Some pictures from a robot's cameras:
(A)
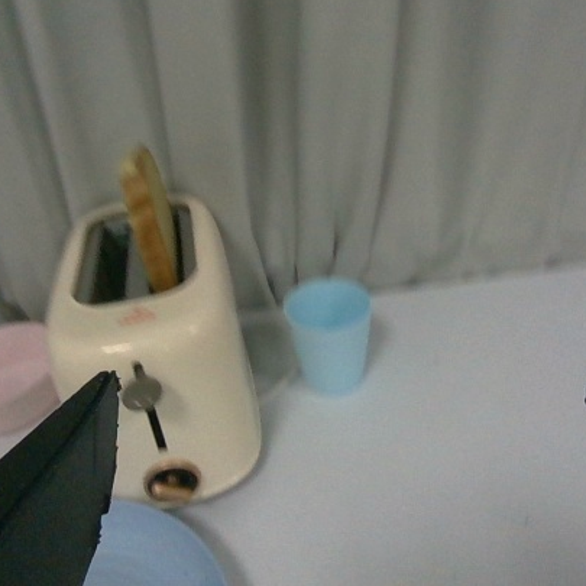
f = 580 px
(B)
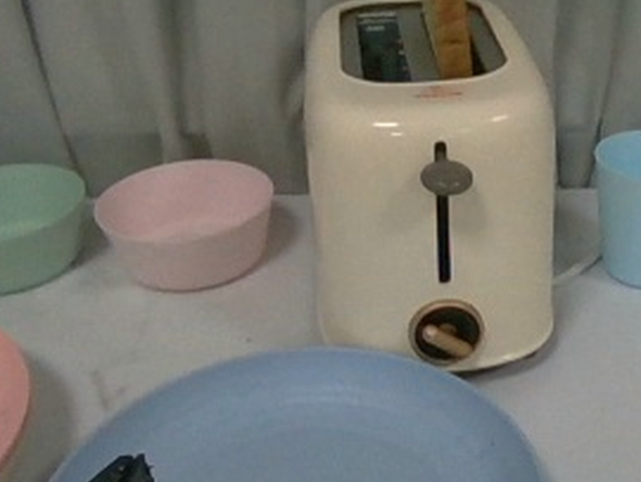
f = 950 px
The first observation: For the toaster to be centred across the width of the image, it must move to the right.
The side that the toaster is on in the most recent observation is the right.
